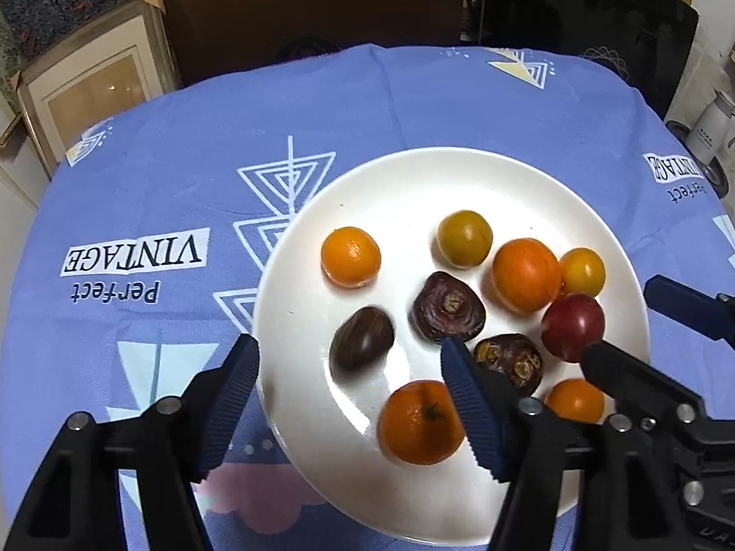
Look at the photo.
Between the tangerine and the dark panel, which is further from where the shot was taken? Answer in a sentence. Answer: Between the dark panel and the tangerine, the more distant from the lens is the dark panel.
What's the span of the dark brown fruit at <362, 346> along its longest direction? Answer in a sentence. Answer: End to end, the dark brown fruit at <362, 346> spans about 4.0 cm.
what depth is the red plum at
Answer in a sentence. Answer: Looking through the camera, the red plum is about 14.5 cm away.
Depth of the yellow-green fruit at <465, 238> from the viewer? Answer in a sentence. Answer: Looking through the camera, the yellow-green fruit at <465, 238> is about 19.0 cm away.
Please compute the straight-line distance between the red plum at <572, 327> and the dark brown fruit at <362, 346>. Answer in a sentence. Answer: From the red plum to the dark brown fruit at <362, 346> it is 11.3 cm.
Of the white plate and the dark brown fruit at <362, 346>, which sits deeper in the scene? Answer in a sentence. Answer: Of the white plate and the dark brown fruit at <362, 346>, the one with the larger depth is the white plate.
